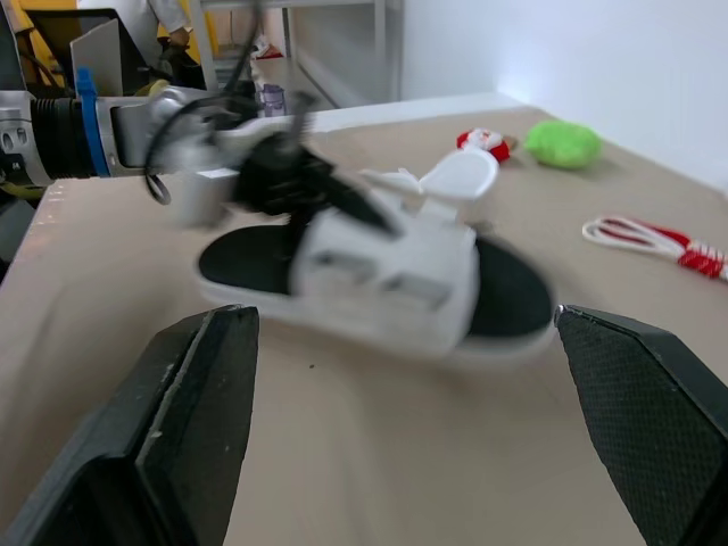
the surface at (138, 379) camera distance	0.065 meters
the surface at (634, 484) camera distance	0.074 meters
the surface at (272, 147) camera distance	0.262 meters
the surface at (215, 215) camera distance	0.282 meters
